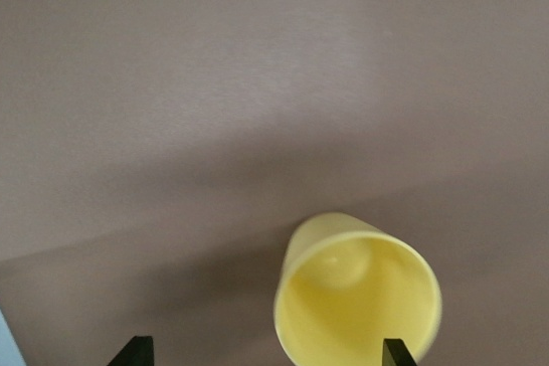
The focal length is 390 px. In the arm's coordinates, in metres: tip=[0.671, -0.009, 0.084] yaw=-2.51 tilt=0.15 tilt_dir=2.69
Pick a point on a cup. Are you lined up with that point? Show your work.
Cup: pixel (357, 299)
Going straight down, the gripper lands at: (269, 316)
Error right in the picture ≈ 0.055 m
Error up in the picture ≈ -0.021 m (measured parallel to the ground, though from here the point appears above the landing spot)
Picture right, in the arm's axes = (cos(yaw), sin(yaw)) = (cos(-2.51), sin(-2.51)) = (-0.807, -0.590)
Picture up, in the arm's axes = (-sin(yaw), cos(yaw)) = (0.590, -0.807)
Move = error right × picture right + error up × picture up = 0.055 × (-0.807, -0.590) + (-0.021) × (0.590, -0.807) = (-0.057, -0.016) m
New position = tip + move = (0.671, -0.009) + (-0.057, -0.016) = (0.614, -0.025) m
Distance to move = √((-0.057)² + (-0.016)²) = 0.059 m
Lined up (within 0.02 m)? 0.059 ≥ 0.02, so no
